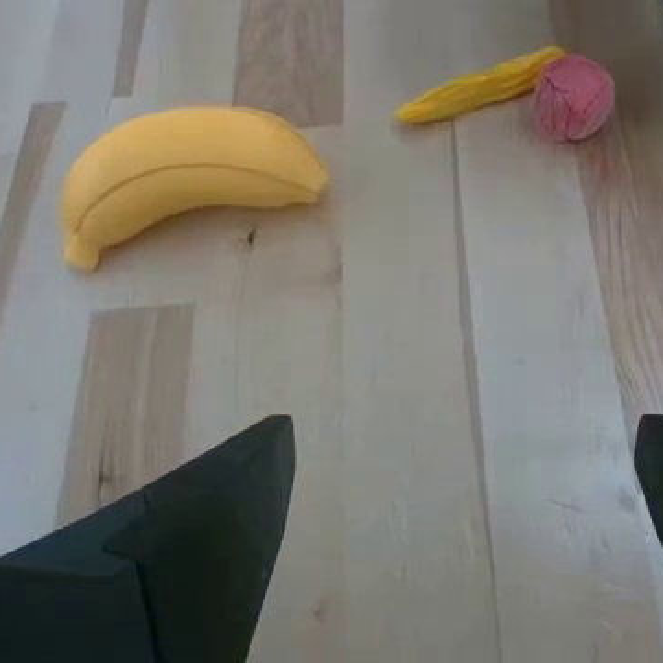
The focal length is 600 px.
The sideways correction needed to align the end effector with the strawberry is 45mm to the right.
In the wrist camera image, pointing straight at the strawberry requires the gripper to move up.
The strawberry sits 206mm from the camera.
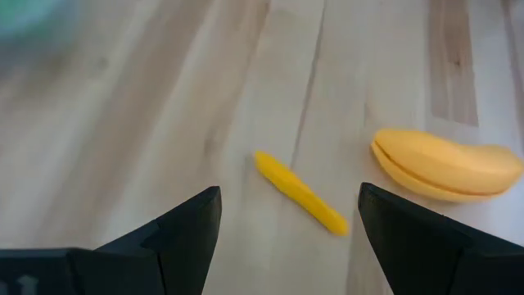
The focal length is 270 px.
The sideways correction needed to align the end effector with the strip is 10mm to the right.
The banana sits 147mm from the camera.
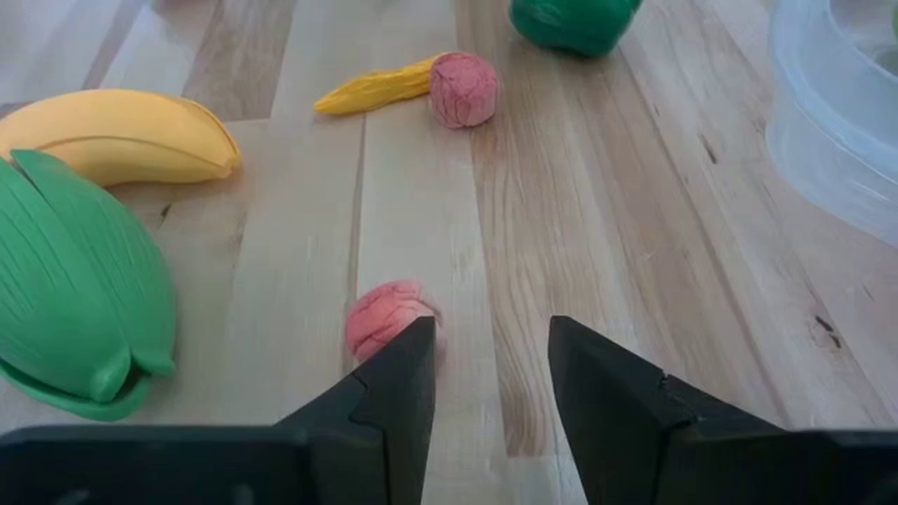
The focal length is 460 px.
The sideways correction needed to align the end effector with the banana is 129mm to the left.
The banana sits 161mm from the camera.
